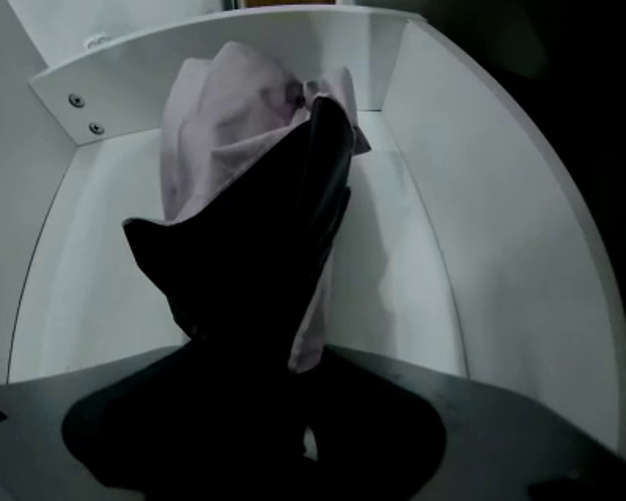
| sensor-to-spot at 184,175 distance | 9 cm |
| less depth (the spot at 231,87 vs the spot at 357,43) | the spot at 231,87 |
| range to the pink cloth @ 224,129 | 8 cm |
| the spot at 187,170 or the spot at 353,223 farther away | the spot at 353,223 |
